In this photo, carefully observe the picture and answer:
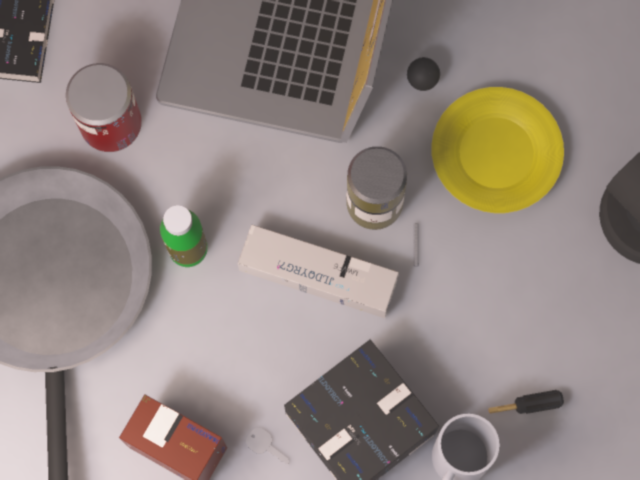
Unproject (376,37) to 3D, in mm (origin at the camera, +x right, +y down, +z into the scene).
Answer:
(60, -214, 1712)

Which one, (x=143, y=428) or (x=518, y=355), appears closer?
(x=143, y=428)

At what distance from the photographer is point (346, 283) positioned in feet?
6.005

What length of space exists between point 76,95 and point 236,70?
0.209m

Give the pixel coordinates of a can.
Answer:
(376, 187)

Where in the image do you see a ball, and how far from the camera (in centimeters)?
(423, 74), 189.1 centimeters

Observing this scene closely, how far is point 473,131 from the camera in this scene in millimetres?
1909

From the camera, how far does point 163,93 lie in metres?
1.916

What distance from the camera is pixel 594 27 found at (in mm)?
1944

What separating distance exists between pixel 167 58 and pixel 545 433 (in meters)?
0.624

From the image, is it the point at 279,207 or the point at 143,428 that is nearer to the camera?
the point at 143,428

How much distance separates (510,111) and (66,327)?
1.893 feet

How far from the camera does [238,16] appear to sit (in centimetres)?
193.9

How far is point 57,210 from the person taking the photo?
74.40 inches

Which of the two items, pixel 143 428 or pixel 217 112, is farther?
pixel 217 112

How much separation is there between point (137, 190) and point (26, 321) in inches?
7.86

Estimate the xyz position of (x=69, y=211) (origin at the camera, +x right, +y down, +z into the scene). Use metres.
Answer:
(-0.293, -0.033, 1.889)

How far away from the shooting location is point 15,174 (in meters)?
1.858

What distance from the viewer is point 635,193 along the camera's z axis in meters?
1.761
